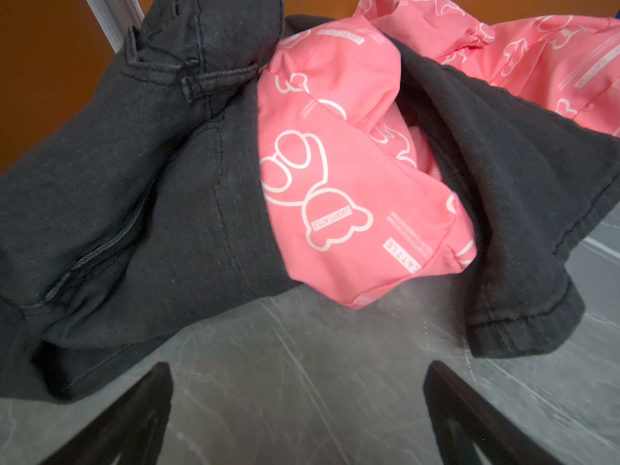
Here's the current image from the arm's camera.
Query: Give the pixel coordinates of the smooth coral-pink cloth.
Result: (340,161)
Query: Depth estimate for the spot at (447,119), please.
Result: 152 millimetres.
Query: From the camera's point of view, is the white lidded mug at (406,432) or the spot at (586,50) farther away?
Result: Not in this picture.
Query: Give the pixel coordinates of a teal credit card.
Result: Not in this picture.
